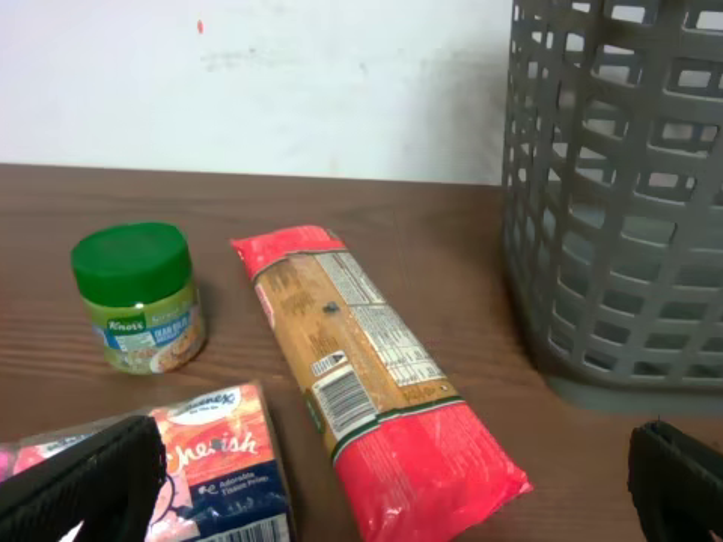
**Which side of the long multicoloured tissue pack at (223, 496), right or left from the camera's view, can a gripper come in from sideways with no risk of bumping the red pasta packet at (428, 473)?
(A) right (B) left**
(B)

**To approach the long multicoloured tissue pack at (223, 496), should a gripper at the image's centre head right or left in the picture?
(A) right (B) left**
(B)

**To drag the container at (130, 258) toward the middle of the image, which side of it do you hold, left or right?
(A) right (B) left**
(A)

